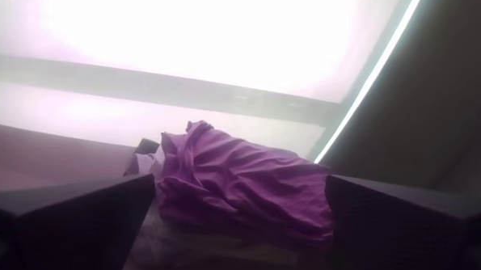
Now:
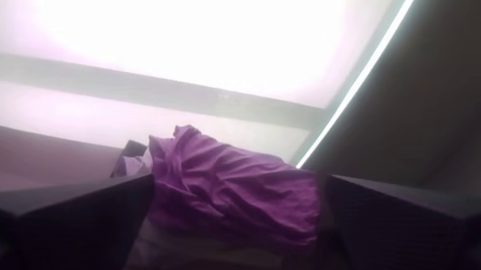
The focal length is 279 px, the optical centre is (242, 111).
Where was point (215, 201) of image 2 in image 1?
[228, 196]
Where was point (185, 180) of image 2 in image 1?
[197, 175]
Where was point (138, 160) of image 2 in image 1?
[151, 157]
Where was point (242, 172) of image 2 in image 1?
[255, 167]
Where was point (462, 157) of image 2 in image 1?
[479, 151]
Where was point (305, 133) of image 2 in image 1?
[321, 129]
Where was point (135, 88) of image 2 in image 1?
[148, 87]
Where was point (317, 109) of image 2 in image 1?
[332, 104]
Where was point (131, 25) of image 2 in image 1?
[141, 23]
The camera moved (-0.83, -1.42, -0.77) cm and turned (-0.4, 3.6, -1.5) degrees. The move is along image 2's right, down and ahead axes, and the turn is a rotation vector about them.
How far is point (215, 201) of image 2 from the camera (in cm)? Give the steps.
Match in image 1: (228, 196)
Lens distortion: small
Without the rotation = (228, 196) rotated by (0.4, -3.6, 1.5) degrees = (208, 194)
Disparity in x = 208 - 215 = -7 px, too small to triangulate
Depth by eye ≈ 43.0 cm
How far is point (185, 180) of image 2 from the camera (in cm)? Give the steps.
Match in image 1: (197, 175)
Lens distortion: small
Without the rotation = (197, 175) rotated by (0.4, -3.6, 1.5) degrees = (177, 172)
Disparity in x = 177 - 185 = -8 px, too small to triangulate
Depth by eye ≈ 42.0 cm
